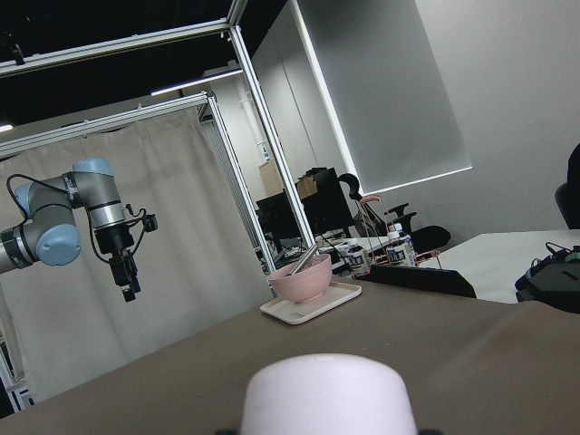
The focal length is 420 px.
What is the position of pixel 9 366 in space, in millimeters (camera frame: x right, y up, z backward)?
(-1158, -619, -1714)

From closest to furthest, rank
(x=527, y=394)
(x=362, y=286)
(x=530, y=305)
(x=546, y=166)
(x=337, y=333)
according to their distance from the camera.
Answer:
(x=527, y=394) < (x=530, y=305) < (x=337, y=333) < (x=362, y=286) < (x=546, y=166)

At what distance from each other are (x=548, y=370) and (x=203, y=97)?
1.821 metres

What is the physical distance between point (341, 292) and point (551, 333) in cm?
62.0

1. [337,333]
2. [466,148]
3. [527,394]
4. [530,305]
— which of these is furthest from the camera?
[466,148]

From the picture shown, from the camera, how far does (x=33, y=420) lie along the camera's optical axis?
1026mm

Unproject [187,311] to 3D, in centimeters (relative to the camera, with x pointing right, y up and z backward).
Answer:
(-46.9, -42.9, -188.9)

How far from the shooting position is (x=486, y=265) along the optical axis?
1278mm

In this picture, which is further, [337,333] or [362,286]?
[362,286]

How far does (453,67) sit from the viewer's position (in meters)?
3.057

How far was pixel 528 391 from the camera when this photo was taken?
0.480 metres

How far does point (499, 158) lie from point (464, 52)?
78.5 centimetres

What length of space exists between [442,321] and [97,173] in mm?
791

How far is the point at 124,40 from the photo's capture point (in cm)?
129.2

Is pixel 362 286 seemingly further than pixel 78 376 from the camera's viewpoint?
No

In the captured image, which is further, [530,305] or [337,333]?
[337,333]

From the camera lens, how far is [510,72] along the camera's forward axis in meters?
2.673

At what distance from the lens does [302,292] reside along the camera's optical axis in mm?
1168

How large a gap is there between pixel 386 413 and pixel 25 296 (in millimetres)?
1953

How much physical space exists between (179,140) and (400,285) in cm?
131.4

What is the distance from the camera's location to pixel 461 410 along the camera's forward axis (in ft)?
1.609

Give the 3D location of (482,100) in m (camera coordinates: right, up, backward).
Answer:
(1.339, 0.812, -2.929)

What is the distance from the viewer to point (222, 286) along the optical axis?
1.946 meters
